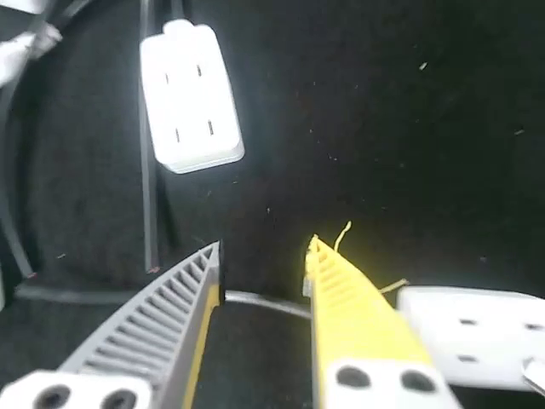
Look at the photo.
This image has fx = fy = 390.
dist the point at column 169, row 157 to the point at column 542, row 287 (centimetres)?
15.7 centimetres
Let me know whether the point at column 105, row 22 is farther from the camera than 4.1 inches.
Yes
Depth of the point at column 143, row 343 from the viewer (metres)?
0.085 metres
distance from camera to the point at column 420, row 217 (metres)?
0.159 metres
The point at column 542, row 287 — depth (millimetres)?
154 millimetres
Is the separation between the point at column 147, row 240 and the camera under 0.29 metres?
Yes
